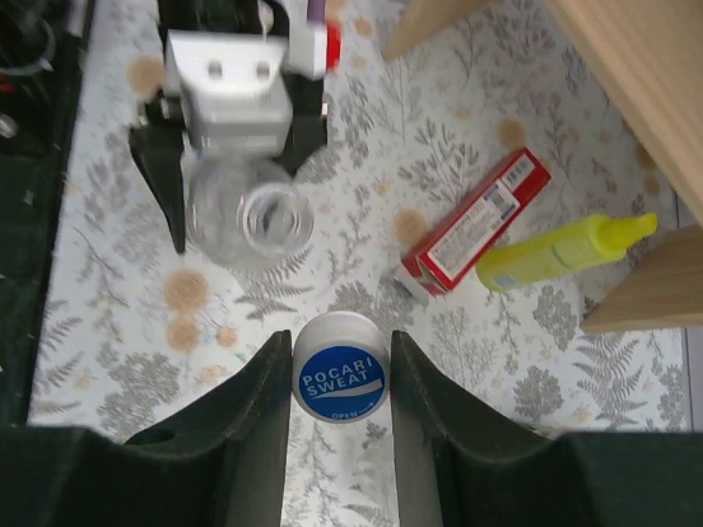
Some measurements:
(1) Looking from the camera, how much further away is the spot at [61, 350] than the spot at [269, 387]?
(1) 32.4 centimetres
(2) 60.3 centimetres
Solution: 1
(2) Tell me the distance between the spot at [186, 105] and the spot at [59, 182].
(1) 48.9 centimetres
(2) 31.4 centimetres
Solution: 2
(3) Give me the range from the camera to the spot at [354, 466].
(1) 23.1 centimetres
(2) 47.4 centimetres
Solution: 2
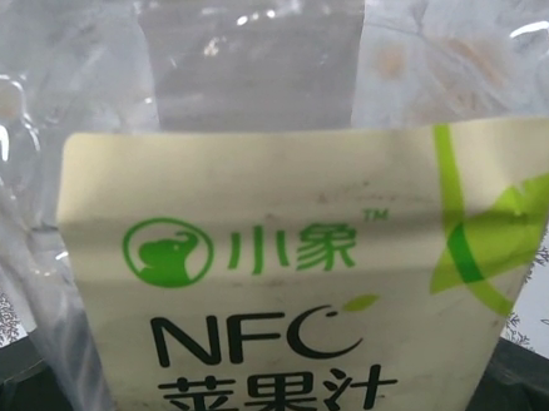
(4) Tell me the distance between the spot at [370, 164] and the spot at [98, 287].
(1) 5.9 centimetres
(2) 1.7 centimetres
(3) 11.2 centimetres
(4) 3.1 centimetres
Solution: 4
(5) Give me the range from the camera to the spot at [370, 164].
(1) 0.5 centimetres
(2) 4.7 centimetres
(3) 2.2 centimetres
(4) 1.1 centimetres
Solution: 2
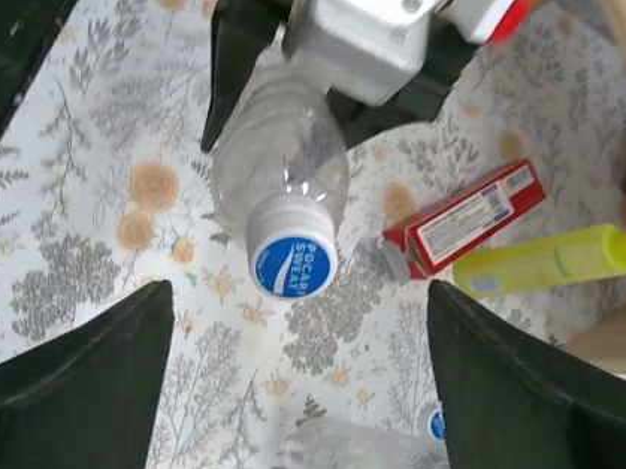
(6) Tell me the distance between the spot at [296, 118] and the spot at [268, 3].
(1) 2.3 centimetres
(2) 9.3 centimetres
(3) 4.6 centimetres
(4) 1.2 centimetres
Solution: 3
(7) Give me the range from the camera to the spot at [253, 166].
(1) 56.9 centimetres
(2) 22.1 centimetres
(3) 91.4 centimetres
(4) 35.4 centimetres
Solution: 2
